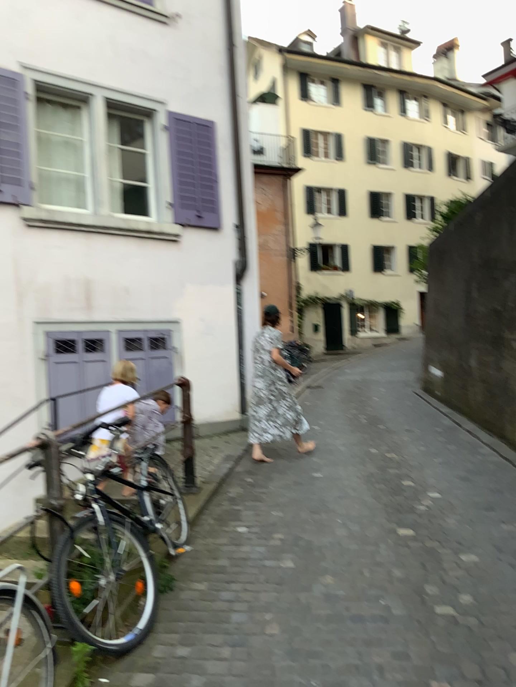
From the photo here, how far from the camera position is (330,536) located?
12.5 feet

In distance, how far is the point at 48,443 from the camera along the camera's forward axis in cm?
276

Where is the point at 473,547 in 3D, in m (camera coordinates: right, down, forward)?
(1.35, 1.30, 3.59)

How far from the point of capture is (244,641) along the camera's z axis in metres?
2.64

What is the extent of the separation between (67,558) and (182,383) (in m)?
2.10

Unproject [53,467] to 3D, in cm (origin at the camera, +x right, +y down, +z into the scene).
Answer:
(-98, 60, 273)

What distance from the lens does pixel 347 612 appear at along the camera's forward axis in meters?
2.86

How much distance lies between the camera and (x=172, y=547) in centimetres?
362

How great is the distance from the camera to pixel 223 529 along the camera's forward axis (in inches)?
157

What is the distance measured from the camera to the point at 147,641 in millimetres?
2674

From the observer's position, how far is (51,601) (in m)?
2.38

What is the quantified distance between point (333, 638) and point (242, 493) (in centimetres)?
214

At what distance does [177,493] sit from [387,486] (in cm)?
185

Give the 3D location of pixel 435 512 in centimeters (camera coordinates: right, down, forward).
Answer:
(129, 125, 417)

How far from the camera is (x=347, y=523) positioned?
13.2 ft
